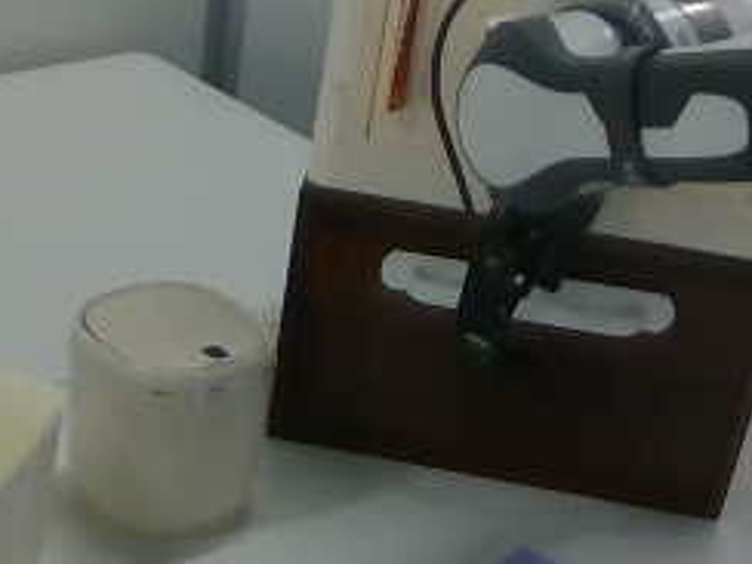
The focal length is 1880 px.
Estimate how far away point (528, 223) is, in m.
1.18
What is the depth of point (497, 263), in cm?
117.8
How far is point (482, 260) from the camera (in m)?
1.18
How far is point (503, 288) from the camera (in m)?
1.18
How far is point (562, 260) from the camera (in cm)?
129.0
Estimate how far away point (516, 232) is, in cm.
118.8
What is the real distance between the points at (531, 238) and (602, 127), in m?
0.27
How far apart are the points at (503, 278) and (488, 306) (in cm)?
2.5
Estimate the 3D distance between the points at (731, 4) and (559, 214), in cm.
19.9
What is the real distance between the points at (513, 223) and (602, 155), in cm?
25.3
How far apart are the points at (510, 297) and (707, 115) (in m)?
0.36
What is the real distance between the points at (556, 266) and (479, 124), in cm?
32.2
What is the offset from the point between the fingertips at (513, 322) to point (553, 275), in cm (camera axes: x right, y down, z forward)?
3.0, -3.3, 1.2
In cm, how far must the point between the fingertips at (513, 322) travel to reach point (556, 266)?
5.0
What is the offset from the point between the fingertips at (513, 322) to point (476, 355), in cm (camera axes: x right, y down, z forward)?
-3.1, 2.6, -3.8
